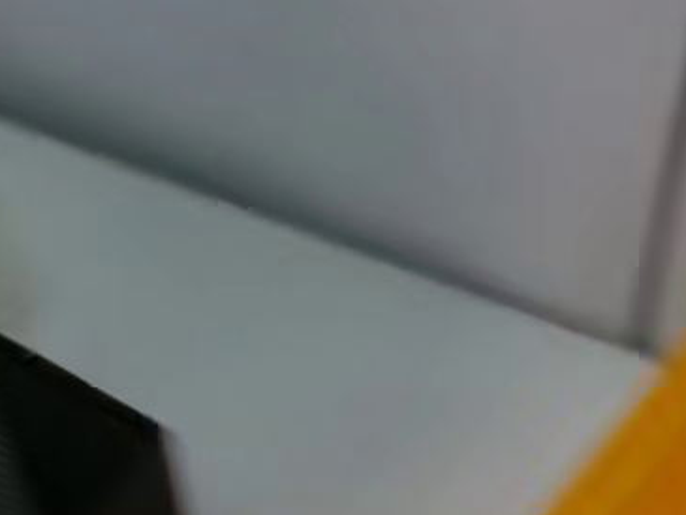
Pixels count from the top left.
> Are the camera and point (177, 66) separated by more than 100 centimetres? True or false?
False.
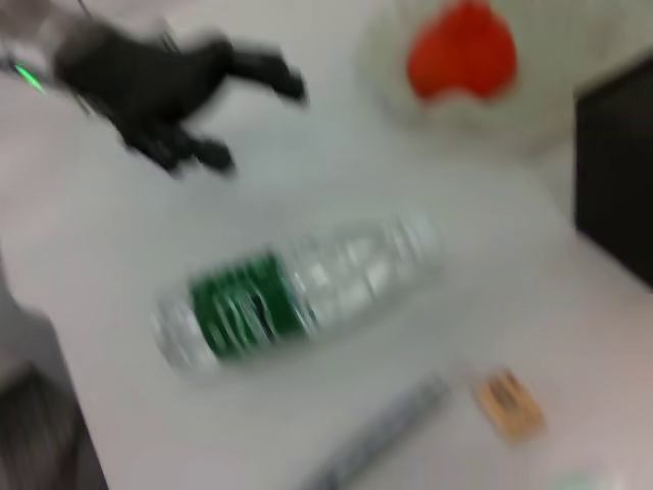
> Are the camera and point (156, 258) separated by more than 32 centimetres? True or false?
True.
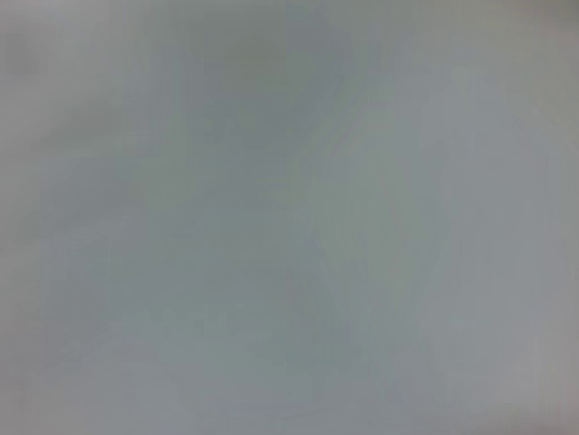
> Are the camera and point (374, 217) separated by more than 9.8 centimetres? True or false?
True.
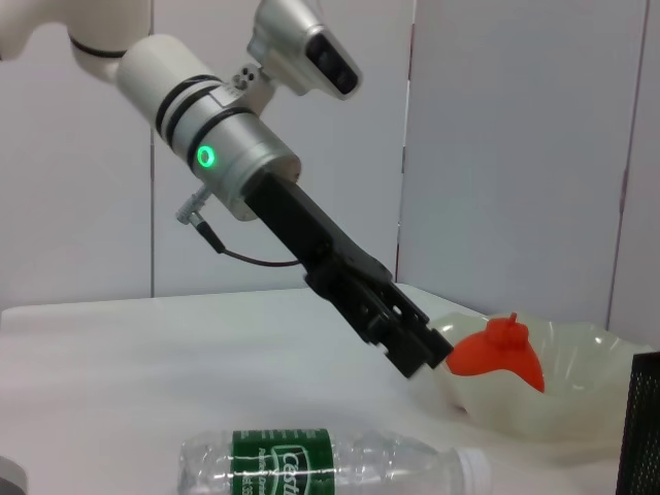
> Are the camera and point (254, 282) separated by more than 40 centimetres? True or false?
True.
